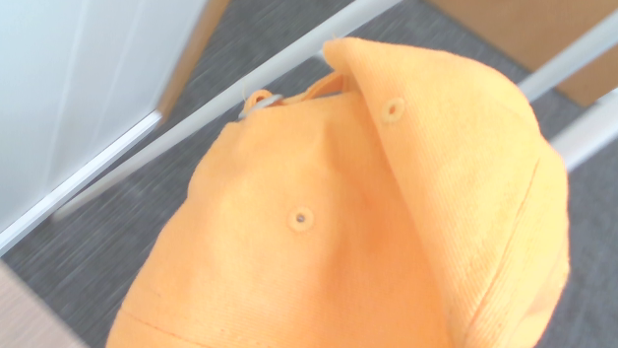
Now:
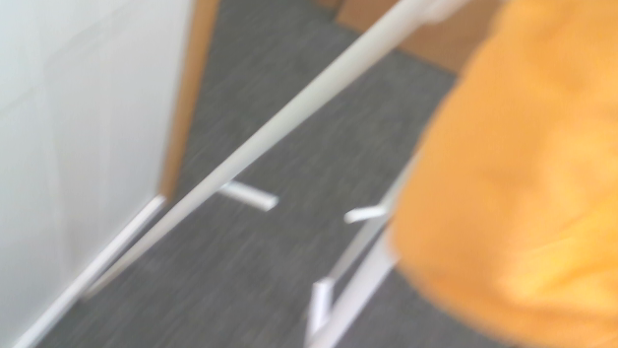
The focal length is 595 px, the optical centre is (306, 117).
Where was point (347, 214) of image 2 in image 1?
hidden
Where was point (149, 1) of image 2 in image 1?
out of view
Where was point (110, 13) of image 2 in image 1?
out of view
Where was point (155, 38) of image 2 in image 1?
out of view
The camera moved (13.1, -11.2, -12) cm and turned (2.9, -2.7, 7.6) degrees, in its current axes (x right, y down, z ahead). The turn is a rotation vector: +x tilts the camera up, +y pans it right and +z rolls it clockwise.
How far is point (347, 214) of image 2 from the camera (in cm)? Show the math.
In image 1: hidden, so can't triangulate
Depth by eye ≈ 158.5 cm
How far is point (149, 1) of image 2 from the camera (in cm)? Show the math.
In image 1: out of view, so can't triangulate
Depth by eye ≈ 72.5 cm
